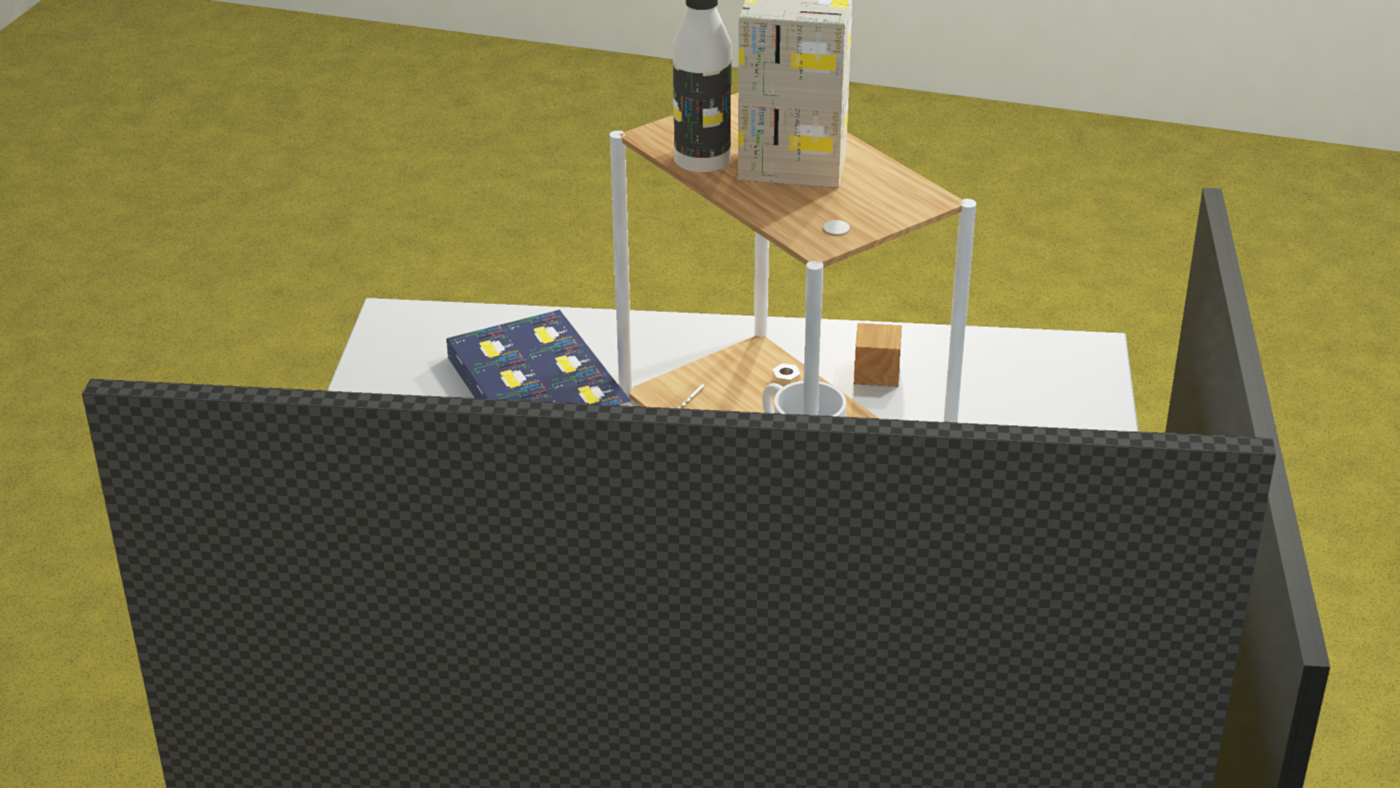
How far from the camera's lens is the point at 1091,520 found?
153.7 cm

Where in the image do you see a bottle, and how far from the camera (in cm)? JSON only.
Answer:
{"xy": [702, 89], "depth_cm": 192.5}

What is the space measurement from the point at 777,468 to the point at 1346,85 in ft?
10.364

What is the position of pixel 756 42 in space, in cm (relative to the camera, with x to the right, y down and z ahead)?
(5.1, -31.8, 187.5)

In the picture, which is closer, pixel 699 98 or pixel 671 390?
pixel 699 98

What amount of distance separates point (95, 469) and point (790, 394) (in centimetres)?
179.1

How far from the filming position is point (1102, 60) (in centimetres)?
445.8

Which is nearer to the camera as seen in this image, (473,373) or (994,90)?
(473,373)

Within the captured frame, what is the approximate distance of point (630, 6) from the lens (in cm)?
471.4

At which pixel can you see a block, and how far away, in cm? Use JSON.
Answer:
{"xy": [877, 354], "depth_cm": 220.5}

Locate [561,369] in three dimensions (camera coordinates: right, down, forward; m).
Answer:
(-0.148, -0.026, 2.211)

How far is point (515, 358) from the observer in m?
2.229

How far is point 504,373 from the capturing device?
2.205 m

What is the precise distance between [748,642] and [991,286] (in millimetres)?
2402

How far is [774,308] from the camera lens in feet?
12.760

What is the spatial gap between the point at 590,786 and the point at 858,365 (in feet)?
2.121

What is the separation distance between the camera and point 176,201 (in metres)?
4.231

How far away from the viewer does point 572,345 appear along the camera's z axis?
7.377 ft

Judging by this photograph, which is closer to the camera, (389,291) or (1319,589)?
(1319,589)
